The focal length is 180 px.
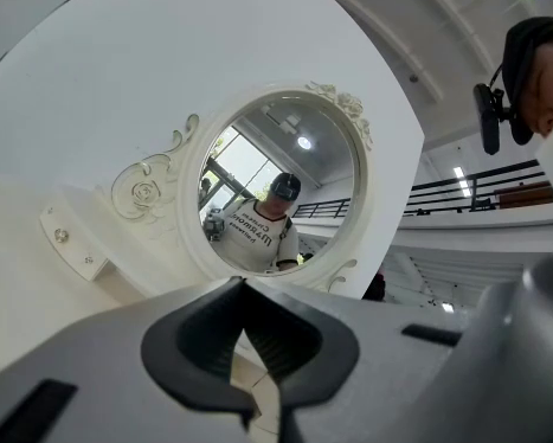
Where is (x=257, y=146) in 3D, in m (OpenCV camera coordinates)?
(-0.052, -0.222, 0.489)

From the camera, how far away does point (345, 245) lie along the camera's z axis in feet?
1.686

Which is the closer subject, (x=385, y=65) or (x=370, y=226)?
(x=370, y=226)

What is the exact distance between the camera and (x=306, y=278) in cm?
46.8

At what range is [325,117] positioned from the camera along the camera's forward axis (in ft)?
1.783

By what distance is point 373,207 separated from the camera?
567mm

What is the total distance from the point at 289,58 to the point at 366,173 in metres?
0.455

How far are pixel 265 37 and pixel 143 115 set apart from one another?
1.596ft

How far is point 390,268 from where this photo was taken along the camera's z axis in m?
3.672

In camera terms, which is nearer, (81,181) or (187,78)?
(81,181)

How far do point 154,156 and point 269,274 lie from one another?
406 millimetres

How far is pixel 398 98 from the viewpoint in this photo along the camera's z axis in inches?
27.76

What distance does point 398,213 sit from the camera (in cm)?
67.1

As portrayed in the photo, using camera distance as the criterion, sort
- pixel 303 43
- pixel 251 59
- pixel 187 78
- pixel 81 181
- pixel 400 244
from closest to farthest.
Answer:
pixel 81 181 < pixel 187 78 < pixel 251 59 < pixel 303 43 < pixel 400 244

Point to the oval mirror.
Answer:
(280, 190)

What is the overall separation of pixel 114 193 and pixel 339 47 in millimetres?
971

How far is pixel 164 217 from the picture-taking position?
34.7 centimetres

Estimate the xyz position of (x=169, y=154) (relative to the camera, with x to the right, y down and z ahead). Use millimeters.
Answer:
(-242, -150, 338)
